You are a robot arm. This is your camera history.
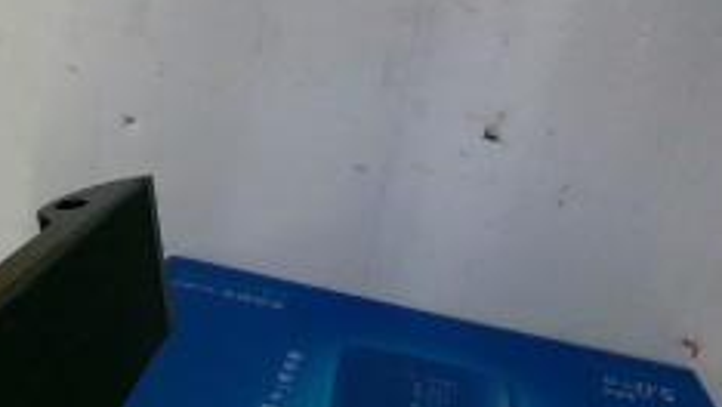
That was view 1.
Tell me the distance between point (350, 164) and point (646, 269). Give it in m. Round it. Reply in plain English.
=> About 0.14 meters, straight-line.
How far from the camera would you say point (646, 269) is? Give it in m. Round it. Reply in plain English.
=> Its depth is about 0.29 meters.
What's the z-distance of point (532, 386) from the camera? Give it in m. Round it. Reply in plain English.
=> Its depth is about 0.26 meters.
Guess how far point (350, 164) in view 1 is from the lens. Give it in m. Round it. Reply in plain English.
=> Estimated at 0.29 meters.
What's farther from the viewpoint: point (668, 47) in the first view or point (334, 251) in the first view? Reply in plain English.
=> Point (334, 251) in the first view is further away.
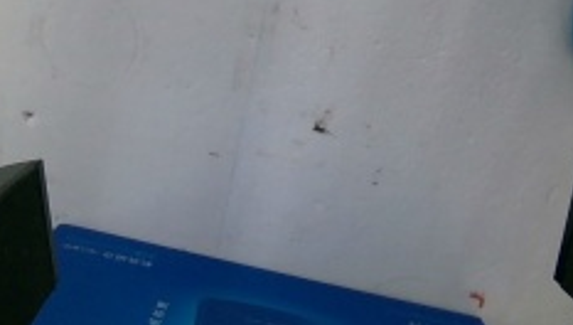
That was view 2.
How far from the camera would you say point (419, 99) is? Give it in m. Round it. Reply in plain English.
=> Approximately 0.28 meters.
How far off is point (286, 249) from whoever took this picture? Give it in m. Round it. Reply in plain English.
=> Somewhere near 0.30 meters.
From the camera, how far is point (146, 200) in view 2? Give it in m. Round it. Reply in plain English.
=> About 0.29 meters from the camera.
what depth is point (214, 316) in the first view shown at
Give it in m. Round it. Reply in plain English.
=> The camera is 0.27 meters from point (214, 316) in the first view shown.
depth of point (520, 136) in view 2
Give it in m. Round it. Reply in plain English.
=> Approximately 0.28 meters.
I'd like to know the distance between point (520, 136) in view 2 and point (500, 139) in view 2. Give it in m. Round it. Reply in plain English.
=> They're about 0.01 meters apart.
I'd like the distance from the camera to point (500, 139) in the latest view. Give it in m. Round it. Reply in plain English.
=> Close to 0.28 meters.
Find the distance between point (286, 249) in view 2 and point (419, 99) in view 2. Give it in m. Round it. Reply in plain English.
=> Straight line: 0.11 meters.
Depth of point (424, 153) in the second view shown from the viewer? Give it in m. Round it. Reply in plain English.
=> Its depth is about 0.29 meters.
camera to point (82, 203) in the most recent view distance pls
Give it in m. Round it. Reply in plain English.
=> Roughly 0.29 meters from the viewpoint.
